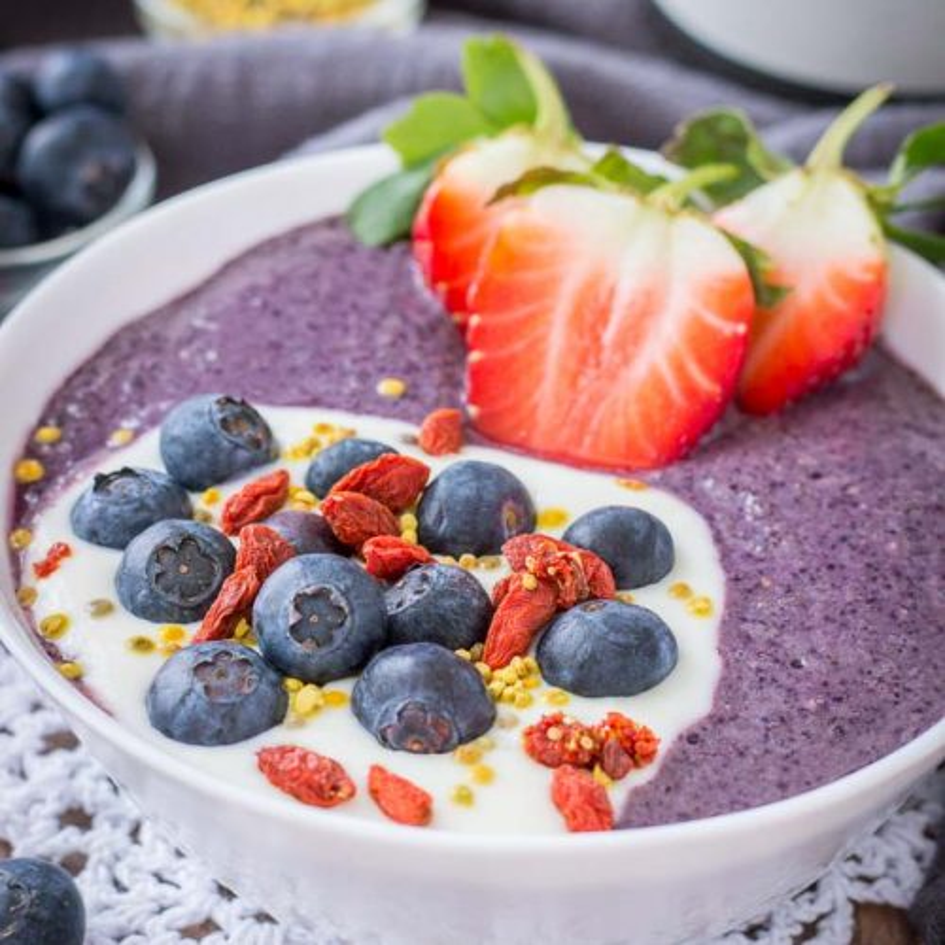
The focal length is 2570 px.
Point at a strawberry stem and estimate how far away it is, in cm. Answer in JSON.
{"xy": [845, 127], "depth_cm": 34.1}
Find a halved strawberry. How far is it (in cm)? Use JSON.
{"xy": [607, 327], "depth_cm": 32.5}
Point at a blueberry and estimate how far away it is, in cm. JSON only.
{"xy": [422, 700], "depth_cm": 27.5}
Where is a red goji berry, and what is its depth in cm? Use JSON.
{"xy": [388, 481], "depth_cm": 30.3}
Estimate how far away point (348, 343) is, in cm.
33.8
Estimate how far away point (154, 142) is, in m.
0.45
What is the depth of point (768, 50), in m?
0.42
